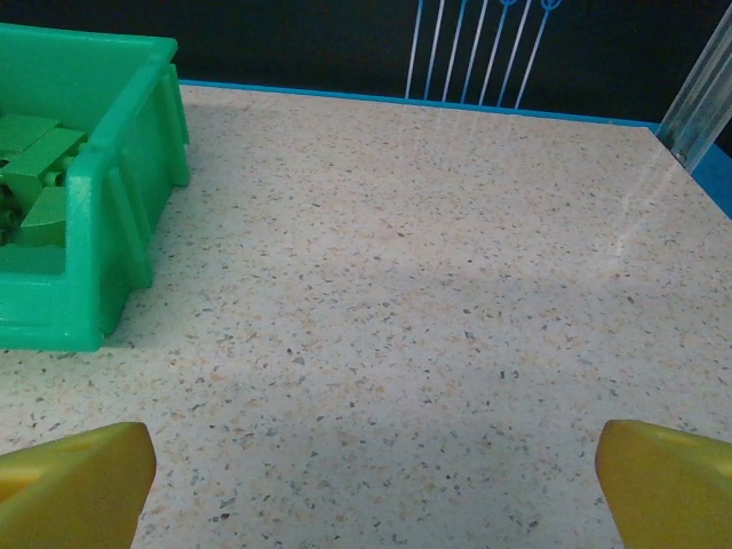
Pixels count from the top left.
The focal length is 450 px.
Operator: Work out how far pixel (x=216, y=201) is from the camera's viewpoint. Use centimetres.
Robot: It's roughly 28.1 centimetres from the lens.
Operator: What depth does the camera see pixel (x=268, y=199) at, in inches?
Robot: It's roughly 11.3 inches from the lens.
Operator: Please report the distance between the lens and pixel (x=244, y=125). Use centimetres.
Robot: The camera is 35.1 centimetres from pixel (x=244, y=125).
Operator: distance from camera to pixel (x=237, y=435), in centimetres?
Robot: Maybe 17.8 centimetres.
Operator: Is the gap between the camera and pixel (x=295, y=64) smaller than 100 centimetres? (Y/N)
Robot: Y
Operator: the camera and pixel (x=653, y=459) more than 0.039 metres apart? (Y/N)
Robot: Y
